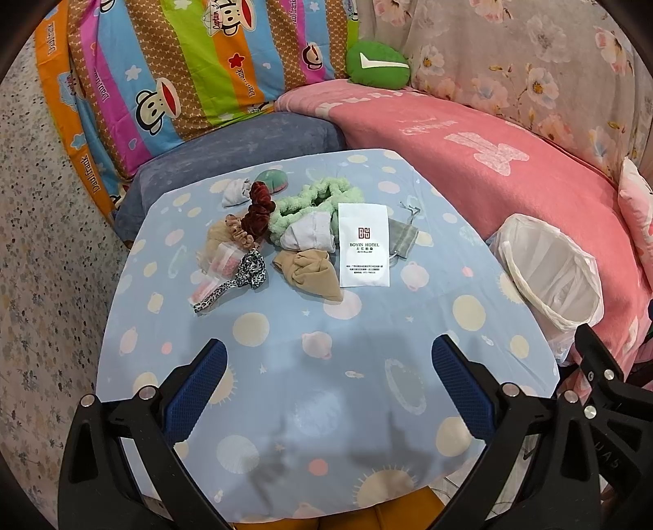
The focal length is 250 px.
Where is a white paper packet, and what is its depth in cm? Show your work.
Location: (361, 223)
Edge pixels: (363, 203), (364, 285)
Apparent span = sqrt((364 - 363)**2 + (285 - 203)**2) = 82 px
Actual span ~ 11.1 cm
Distance = focal length * actual span / apparent span = 250 * 11.1 / 82 = 33.8 cm
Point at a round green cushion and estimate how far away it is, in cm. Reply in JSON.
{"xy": [366, 58], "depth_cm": 97.5}
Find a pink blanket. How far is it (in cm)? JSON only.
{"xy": [490, 168], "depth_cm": 46.9}
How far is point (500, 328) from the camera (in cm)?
27.0
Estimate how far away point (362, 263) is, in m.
0.329
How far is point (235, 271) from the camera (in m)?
0.337
